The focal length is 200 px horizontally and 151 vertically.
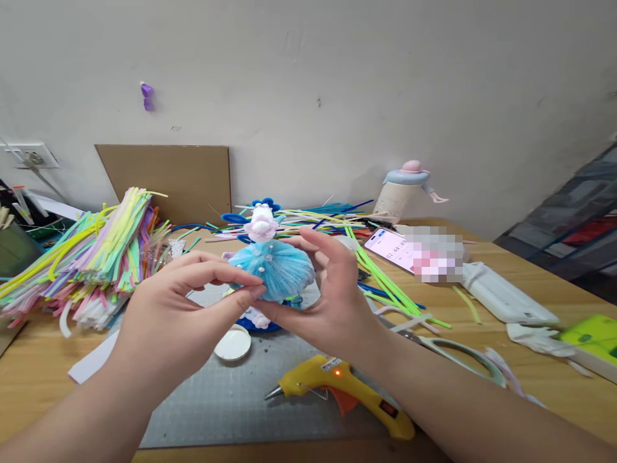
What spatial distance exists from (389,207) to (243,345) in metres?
0.532

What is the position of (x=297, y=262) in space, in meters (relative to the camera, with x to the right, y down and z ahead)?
(-0.010, 0.035, 0.176)

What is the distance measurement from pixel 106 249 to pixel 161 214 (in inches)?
9.31

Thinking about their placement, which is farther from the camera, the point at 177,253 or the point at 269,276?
the point at 177,253

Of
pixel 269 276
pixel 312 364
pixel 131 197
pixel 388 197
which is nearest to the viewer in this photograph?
pixel 269 276

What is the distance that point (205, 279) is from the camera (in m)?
0.127

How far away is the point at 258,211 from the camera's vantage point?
19.5 cm

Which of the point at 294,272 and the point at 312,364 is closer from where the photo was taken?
the point at 294,272

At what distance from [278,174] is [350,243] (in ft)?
0.944

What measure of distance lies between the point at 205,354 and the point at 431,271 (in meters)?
0.482

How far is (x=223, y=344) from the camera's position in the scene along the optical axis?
0.901 feet

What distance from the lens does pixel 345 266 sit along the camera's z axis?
0.156 meters

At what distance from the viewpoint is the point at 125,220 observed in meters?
0.337

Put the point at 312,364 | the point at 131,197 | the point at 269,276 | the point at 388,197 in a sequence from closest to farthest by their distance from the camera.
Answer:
the point at 269,276, the point at 312,364, the point at 131,197, the point at 388,197

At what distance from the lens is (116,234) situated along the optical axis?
0.308m

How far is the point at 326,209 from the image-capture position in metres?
0.621

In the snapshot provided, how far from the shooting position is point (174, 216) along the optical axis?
49.7 cm

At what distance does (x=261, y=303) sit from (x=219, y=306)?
4.9cm

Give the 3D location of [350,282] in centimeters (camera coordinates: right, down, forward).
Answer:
(2.8, 4.8, 16.2)

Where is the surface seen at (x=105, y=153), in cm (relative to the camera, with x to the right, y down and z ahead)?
(-45.9, -24.2, 36.1)

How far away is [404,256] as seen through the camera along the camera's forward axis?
20.13 inches

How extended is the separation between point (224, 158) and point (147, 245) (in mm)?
317

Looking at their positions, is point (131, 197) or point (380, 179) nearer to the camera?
point (131, 197)
